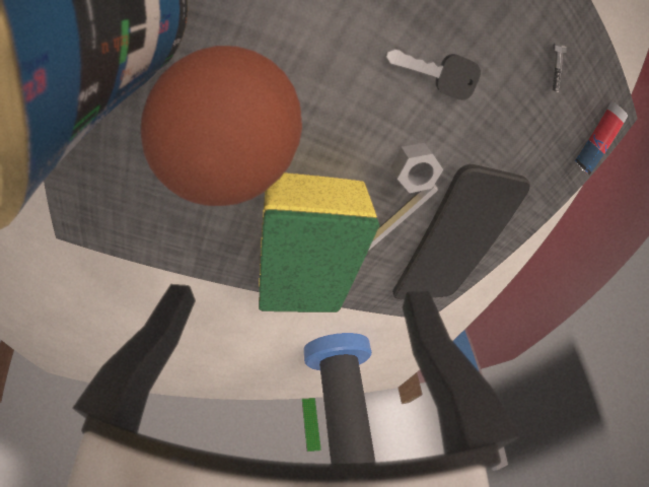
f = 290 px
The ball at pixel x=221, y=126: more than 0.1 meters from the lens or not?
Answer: no
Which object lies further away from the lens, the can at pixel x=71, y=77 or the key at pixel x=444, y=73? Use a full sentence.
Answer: Given the can at pixel x=71, y=77 and the key at pixel x=444, y=73, the farther one from the lens is the key.
